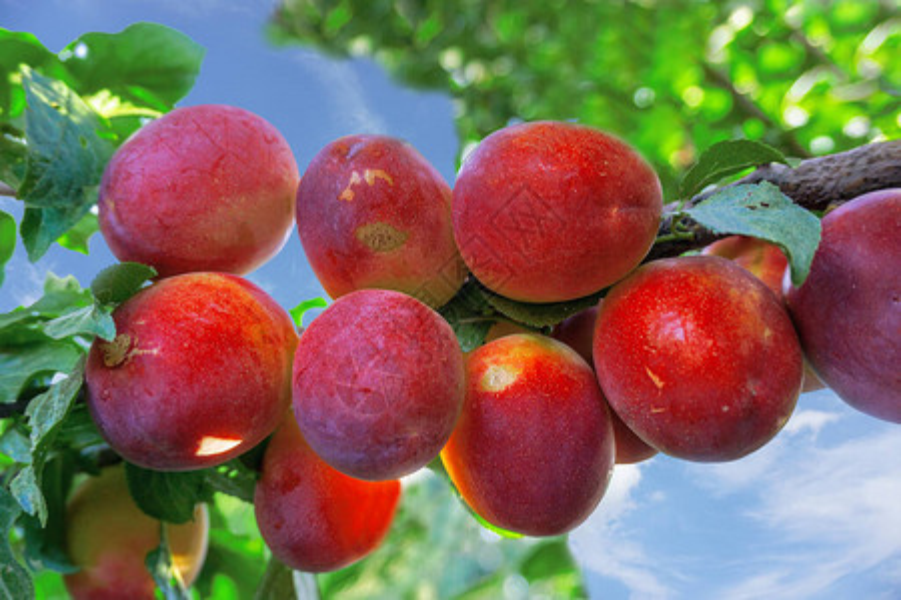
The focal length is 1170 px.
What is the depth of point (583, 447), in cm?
24.7
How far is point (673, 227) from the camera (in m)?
0.26
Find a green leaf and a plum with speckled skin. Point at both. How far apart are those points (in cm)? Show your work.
Green leaf: at (59, 161), depth ≈ 28.3 cm
Plum with speckled skin: at (191, 373), depth ≈ 24.4 cm
Difference in the image plane ≈ 6.4 cm
Depth difference = 28.3 - 24.4 = 3.9 cm
Distance = sqrt(difference in the image plane^2 + depth difference^2) = sqrt(6.4^2 + 3.9^2) = 7.5 cm
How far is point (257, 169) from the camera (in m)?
0.28
